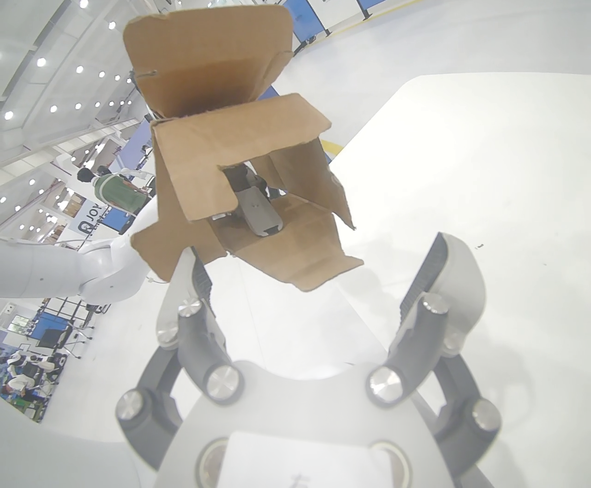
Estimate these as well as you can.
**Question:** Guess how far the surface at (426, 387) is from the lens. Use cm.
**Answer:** Around 28.0 cm.

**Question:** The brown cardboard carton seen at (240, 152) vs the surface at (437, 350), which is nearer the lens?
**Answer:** It looks like the surface at (437, 350) is nearer.

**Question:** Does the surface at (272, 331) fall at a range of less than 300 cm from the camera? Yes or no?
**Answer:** Yes.

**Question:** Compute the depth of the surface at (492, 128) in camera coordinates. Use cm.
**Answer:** Roughly 41.8 cm from the viewpoint.

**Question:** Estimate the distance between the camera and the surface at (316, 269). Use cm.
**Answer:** About 13.4 cm.

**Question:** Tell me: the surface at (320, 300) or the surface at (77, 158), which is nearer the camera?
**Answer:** The surface at (320, 300) is in front.

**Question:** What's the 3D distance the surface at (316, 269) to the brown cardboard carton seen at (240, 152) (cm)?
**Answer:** Close to 7.7 cm.

